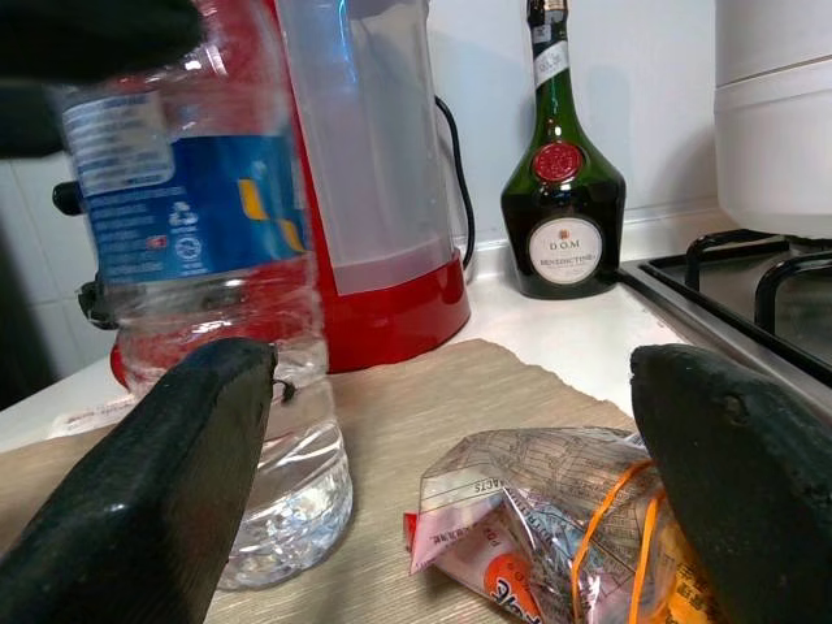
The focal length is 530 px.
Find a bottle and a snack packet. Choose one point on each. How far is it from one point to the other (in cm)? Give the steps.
Bottle: at (183, 146), depth ≈ 12.6 cm
Snack packet: at (550, 520), depth ≈ 11.5 cm
Offset in the image plane ≈ 12.0 cm
Depth offset = 12.6 − 11.5 = 1.1 cm
Total distance = √(offset in the image plane² + depth offset²) = √(12.0² + 1.1²) = 12.1 cm
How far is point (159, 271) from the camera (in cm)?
13.2
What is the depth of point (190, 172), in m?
0.13
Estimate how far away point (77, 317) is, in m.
0.60
